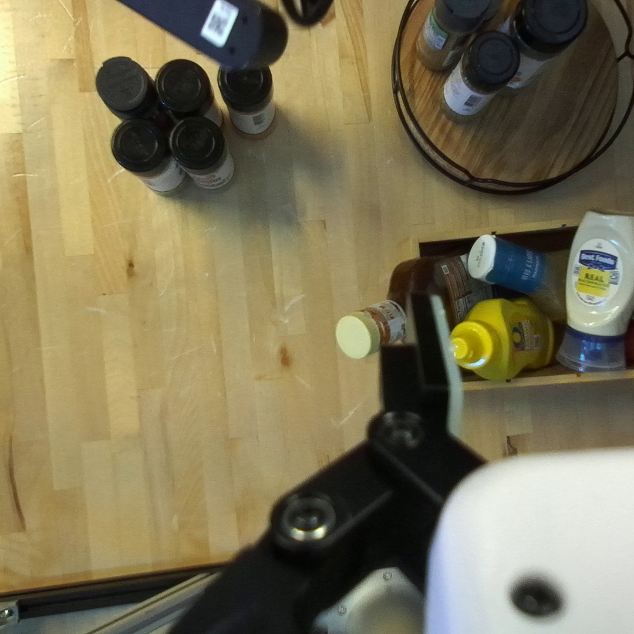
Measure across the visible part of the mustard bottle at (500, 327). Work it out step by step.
True size ≈ 7.1 cm
Edge pixels: (494, 299), (511, 378)
Size in pixels = √((511 − 494)² + (378 − 299)²) = 81 px
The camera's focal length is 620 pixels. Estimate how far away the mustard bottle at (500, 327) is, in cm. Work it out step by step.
Distance = focal length × true size / size in pixels = 620 × 7.1 / 81 = 54.3 cm
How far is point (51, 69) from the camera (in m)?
0.595
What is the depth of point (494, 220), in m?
0.641
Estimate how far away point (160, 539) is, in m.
0.606
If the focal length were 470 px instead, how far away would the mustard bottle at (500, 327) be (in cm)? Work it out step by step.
Distance = focal length × true size / size in pixels = 470 × 7.1 / 81 = 41.2 cm
